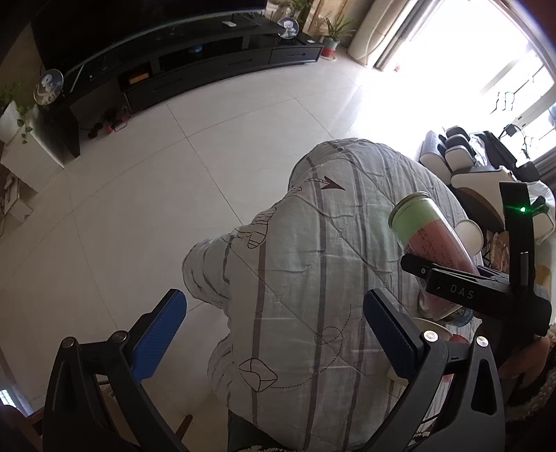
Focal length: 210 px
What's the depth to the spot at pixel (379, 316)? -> 3.4 in.
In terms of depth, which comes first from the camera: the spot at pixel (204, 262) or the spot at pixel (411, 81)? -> The spot at pixel (204, 262).
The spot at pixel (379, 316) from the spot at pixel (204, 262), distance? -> 10.8 in.
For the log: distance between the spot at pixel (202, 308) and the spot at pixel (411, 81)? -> 135.7 in.
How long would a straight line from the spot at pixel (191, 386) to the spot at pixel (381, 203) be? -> 38.8 in.
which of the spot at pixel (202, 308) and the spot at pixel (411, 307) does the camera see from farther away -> The spot at pixel (202, 308).
